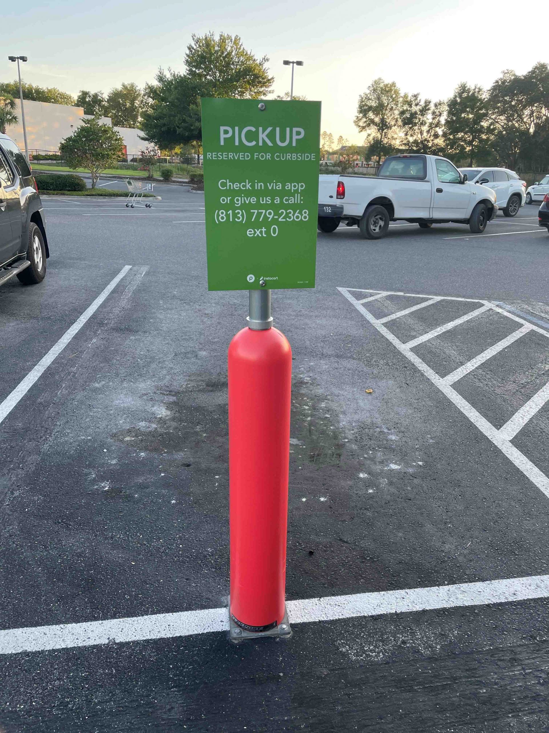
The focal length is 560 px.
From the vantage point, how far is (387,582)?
2.80m

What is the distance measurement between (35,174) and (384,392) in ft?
104

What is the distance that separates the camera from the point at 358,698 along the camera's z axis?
2197 millimetres

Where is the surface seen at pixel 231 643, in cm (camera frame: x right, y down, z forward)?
(-19, 120, 244)

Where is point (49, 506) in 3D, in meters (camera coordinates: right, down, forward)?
(-1.33, 0.83, 3.31)

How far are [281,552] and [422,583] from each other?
0.87 metres

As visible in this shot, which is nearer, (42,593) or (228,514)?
(42,593)

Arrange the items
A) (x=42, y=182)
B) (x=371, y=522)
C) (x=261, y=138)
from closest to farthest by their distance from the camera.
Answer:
1. (x=261, y=138)
2. (x=371, y=522)
3. (x=42, y=182)

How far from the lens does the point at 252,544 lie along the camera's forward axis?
7.66ft

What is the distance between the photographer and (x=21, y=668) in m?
2.28

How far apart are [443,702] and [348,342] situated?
447cm

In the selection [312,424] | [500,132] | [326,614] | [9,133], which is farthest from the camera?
[9,133]

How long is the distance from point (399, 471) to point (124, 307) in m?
4.87

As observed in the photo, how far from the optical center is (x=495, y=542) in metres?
3.13

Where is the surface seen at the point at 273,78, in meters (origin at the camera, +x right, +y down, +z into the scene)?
(-0.10, -28.53, 55.66)

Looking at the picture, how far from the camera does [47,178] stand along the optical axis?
1029 inches

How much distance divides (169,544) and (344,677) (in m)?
1.17

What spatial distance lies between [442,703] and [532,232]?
17.5 metres

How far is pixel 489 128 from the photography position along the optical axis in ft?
182

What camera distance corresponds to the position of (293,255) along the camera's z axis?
2152 mm

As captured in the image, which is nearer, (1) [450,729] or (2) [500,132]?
(1) [450,729]

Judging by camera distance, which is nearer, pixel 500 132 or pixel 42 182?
pixel 42 182

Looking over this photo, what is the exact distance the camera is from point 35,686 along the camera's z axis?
7.25ft
